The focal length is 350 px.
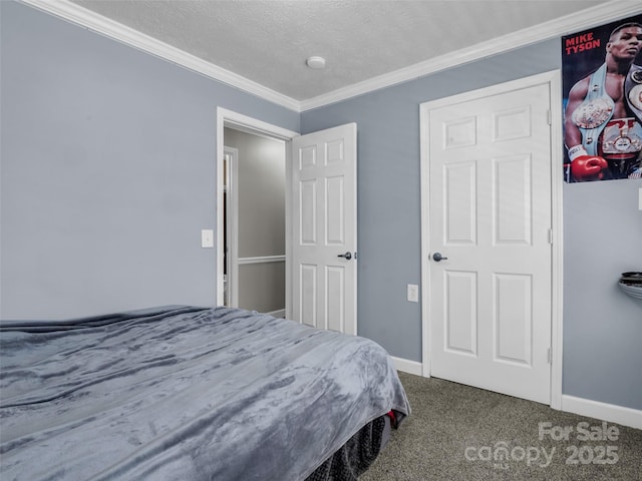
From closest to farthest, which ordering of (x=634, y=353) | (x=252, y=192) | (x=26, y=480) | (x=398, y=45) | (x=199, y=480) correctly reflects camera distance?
(x=26, y=480) → (x=199, y=480) → (x=634, y=353) → (x=398, y=45) → (x=252, y=192)

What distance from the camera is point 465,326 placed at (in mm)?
2574

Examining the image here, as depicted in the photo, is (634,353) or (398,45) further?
(398,45)

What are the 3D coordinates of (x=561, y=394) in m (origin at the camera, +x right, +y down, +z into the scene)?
(1.52, 0.98, 2.19)

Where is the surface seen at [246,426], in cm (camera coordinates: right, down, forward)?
(-20, 50, 93)

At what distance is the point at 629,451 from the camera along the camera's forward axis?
1.76 m

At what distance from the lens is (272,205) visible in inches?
186

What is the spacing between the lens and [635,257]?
6.42ft

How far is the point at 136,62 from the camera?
7.63ft

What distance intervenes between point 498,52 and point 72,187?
290 cm

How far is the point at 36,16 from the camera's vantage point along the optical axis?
1.91m

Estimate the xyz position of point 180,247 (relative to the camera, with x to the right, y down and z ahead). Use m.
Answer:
(-1.03, 0.05, 2.53)

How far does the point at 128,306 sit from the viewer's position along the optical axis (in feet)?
7.35

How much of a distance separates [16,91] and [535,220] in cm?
313

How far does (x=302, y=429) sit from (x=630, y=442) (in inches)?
76.3

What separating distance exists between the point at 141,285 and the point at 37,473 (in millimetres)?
1763

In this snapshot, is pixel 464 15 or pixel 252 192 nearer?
pixel 464 15

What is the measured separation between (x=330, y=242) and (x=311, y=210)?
0.37m

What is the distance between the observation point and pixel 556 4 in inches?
79.4

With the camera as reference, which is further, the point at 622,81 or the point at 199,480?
the point at 622,81

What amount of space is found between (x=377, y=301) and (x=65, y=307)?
2220 mm

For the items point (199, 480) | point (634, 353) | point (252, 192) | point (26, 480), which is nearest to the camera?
point (26, 480)

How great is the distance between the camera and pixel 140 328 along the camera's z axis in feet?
5.81
